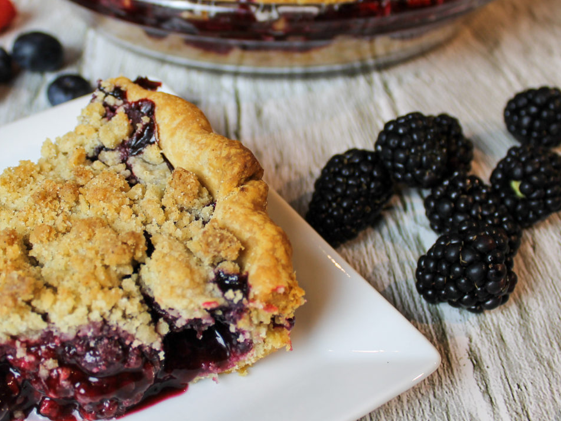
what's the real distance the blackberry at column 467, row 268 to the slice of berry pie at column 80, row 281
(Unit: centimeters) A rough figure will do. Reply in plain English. ~9 cm
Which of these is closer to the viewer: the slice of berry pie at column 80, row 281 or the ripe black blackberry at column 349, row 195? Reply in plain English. The slice of berry pie is the nearer one.
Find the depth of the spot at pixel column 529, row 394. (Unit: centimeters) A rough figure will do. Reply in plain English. About 20 cm from the camera.
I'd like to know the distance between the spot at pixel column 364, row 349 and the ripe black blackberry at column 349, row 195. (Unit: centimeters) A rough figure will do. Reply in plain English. Around 5 cm, point to point.
